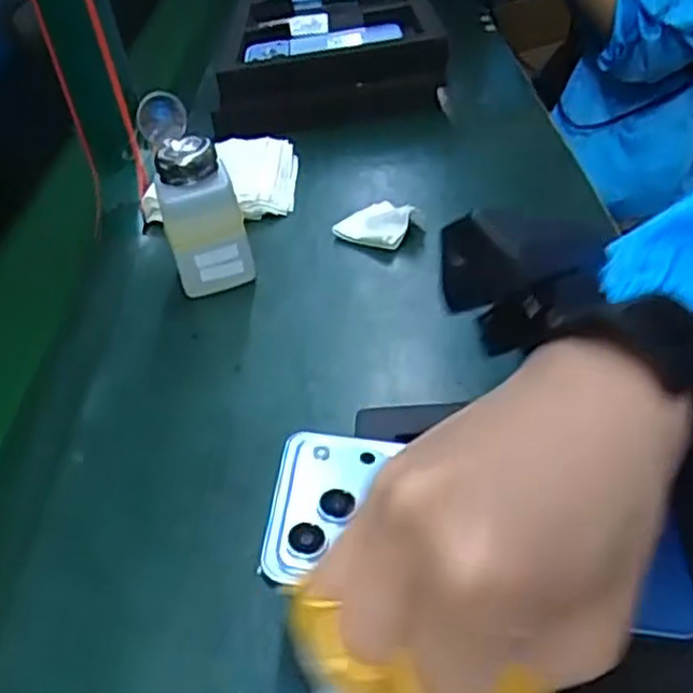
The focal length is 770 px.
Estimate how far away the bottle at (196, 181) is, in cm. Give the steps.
Edges: (165, 92), (223, 292)
Real size ≈ 14.2 cm
Size in the image = √((223 − 165)² + (292 − 92)²) = 208 px
Distance from the camera = focal length × real size / size in the image = 770 × 14.2 / 208 = 52.6 cm
